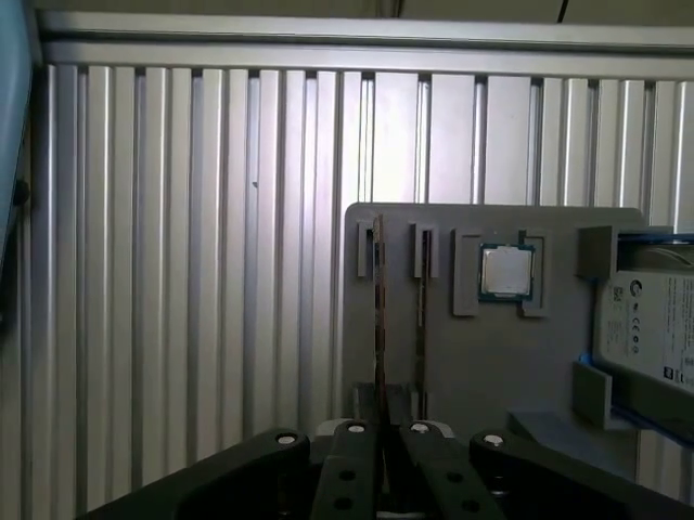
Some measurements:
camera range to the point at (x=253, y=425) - 30 centimetres
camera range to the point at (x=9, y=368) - 30 centimetres
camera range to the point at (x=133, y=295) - 30 centimetres
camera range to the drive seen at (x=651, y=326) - 24 centimetres
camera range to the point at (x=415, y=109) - 30 centimetres
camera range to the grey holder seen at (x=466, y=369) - 30 centimetres
